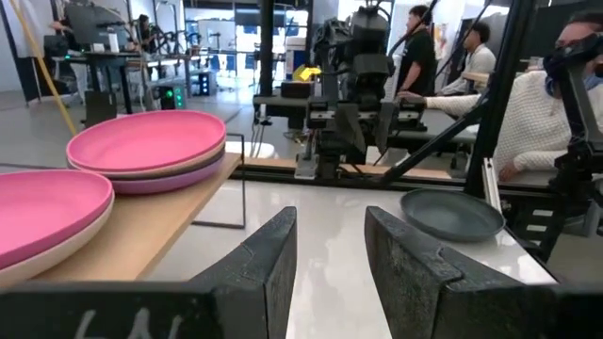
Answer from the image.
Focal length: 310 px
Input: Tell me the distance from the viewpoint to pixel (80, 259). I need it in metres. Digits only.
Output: 0.253
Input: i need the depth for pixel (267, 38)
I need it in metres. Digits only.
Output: 1.036
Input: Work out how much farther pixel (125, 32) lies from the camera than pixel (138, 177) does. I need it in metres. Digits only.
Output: 3.169
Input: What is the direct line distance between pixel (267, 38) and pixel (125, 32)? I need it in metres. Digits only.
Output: 3.342
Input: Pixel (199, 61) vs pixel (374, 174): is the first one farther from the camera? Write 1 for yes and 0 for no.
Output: 1
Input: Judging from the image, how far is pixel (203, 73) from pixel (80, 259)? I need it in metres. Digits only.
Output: 4.777
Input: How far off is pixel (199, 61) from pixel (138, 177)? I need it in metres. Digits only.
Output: 4.804
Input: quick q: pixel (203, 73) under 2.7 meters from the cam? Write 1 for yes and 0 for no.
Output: 0
